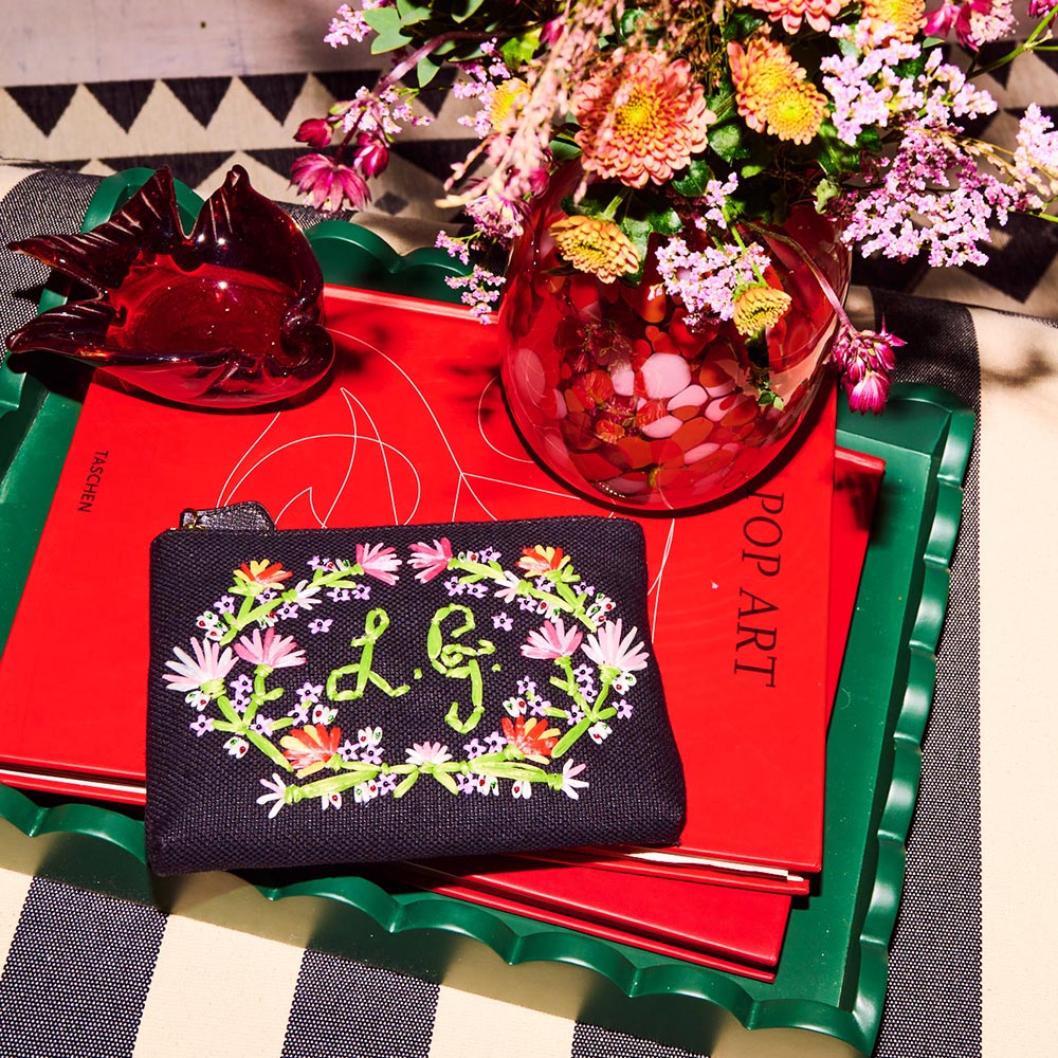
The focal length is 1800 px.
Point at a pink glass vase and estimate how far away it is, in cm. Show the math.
Position in the image: (661, 369)
Edge pixels: (503, 379), (826, 357)
Span in pixels = √((826 − 503)² + (379 − 357)²) = 324 px
Actual span ≈ 12.6 cm
Distance = focal length × actual span / span in pixels = 1800 × 12.6 / 324 = 70.0 cm
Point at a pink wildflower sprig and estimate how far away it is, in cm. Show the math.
Position in the image: (359, 123)
Edge pixels: (321, 210), (388, 4)
Span in pixels = √((388 − 321)² + (210 − 4)²) = 217 px
Actual span ≈ 7.4 cm
Distance = focal length × actual span / span in pixels = 1800 × 7.4 / 217 = 61.4 cm
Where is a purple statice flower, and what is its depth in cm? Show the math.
Position in the image: (926, 203)
Edge pixels: (835, 212), (1021, 195)
Span in pixels = √((1021 − 835)² + (212 − 195)²) = 187 px
Actual span ≈ 6.6 cm
Distance = focal length × actual span / span in pixels = 1800 × 6.6 / 187 = 63.5 cm
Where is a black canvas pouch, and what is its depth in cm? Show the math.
Position in the image: (400, 691)
Edge pixels: (150, 695), (658, 691)
Span in pixels = √((658 − 150)² + (695 − 691)²) = 508 px
Actual span ≈ 19.7 cm
Distance = focal length × actual span / span in pixels = 1800 × 19.7 / 508 = 69.8 cm
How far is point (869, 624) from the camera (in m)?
0.83
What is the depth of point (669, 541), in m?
0.78
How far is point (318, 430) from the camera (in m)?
0.80
